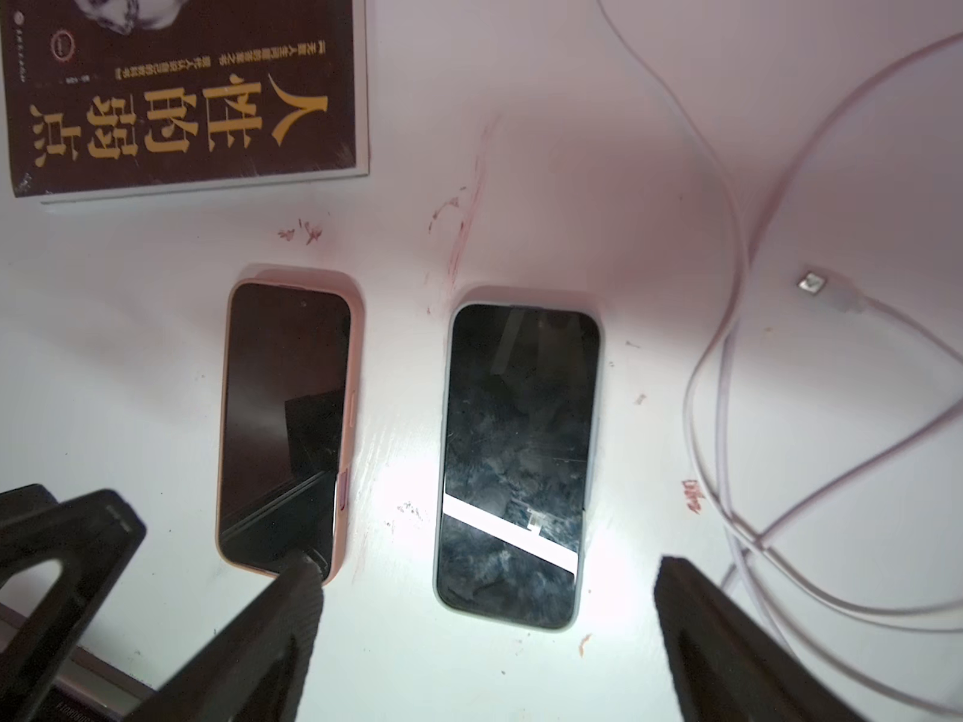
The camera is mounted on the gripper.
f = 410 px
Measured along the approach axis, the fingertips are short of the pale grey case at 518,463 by 10 cm.
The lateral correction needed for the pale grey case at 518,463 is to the right.
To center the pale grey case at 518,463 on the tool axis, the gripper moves 2 cm to the right and 5 cm down.
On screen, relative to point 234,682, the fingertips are higher.
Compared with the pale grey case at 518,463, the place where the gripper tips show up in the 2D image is lower.
